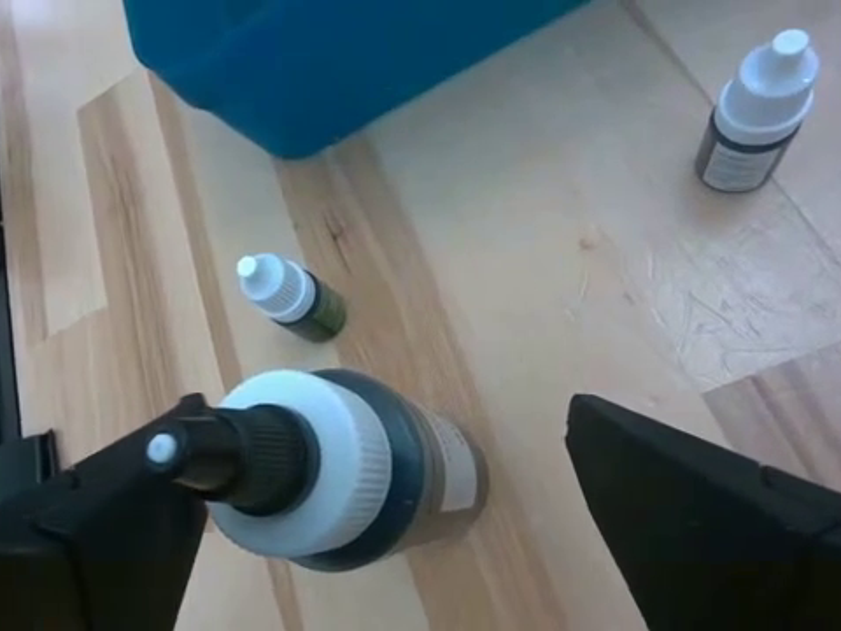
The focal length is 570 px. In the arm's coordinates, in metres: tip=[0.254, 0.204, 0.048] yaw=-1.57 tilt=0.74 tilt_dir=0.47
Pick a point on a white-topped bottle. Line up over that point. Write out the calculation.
White-topped bottle: at (764, 104)
Spot straight below the gripper: (395, 416)
Offset right in the picture: about 0.078 m
Offset up in the picture: about 0.069 m
Picture right, in the arm's axes = (cos(yaw), sin(yaw)) = (cos(-1.57), sin(-1.57)) = (0.001, -1.000)
Picture up, in the arm's axes = (-sin(yaw), cos(yaw)) = (1.000, 0.001)
Move = offset right * picture right + offset up * picture up = 0.078 * (0.001, -1.000) + 0.069 * (1.000, 0.001) = (0.069, -0.078) m
Target = tip + move = (0.254, 0.204) + (0.069, -0.078) = (0.323, 0.126) m
Length of the move = sqrt(0.069^2 + (-0.078)^2) = 0.104 m
Already lined up (within 0.02 m)? 0.104 >= 0.02, so no
